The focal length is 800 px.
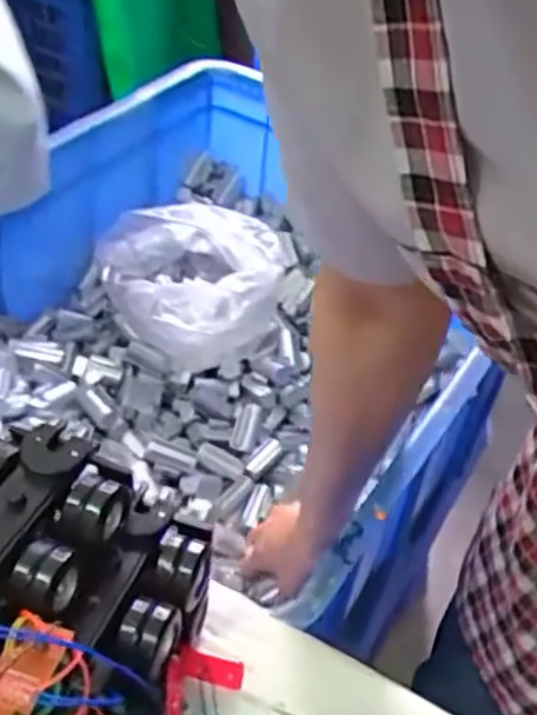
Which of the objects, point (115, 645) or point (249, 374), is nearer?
point (115, 645)

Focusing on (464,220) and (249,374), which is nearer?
(464,220)

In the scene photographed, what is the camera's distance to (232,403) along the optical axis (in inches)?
32.65

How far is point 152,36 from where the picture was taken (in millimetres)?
1751

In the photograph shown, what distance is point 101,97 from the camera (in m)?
1.703

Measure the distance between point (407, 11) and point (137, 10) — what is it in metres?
1.647

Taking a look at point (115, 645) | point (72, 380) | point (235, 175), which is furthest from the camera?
point (235, 175)

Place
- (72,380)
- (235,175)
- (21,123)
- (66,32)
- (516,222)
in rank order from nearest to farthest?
(516,222) < (21,123) < (72,380) < (235,175) < (66,32)

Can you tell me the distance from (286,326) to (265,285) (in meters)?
0.114

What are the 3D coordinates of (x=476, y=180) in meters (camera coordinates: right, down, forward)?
(0.063, -0.054, 0.242)

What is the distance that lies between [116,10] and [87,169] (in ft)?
3.326

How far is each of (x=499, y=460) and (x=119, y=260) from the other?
55.2cm

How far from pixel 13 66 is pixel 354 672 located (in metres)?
0.426

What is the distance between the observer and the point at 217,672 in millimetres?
392

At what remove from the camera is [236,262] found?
2.687 feet

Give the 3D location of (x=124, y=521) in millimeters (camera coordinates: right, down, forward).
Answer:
(-67, 76, 373)

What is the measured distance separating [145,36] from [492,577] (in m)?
1.515

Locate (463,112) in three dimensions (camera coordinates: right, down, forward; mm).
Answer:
(57, -71, 232)

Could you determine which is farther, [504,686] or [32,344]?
[32,344]

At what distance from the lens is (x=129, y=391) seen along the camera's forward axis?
31.63 inches

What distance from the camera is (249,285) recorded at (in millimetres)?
793

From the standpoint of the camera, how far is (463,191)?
24.7 cm

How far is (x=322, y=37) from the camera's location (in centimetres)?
26.3
